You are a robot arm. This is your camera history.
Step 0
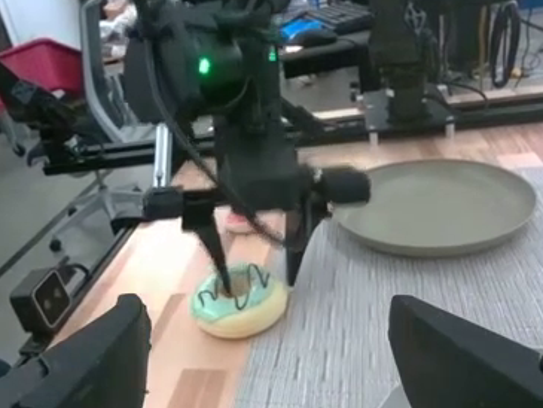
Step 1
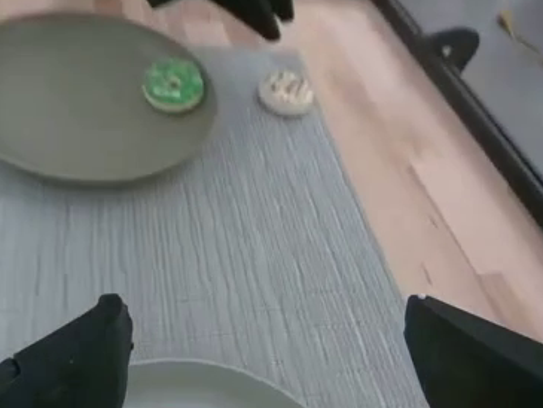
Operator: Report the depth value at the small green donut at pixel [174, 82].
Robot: Around 38.7 centimetres
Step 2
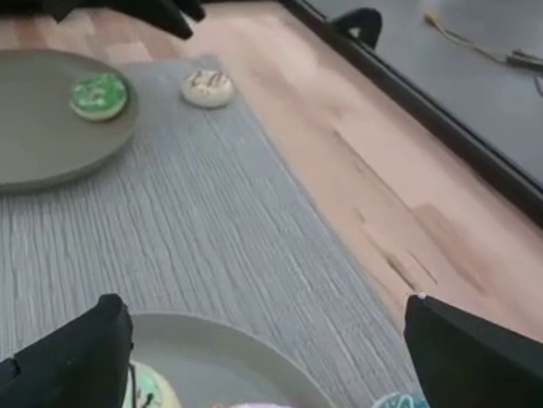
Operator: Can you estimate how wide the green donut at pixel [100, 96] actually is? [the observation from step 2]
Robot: Around 4.9 centimetres
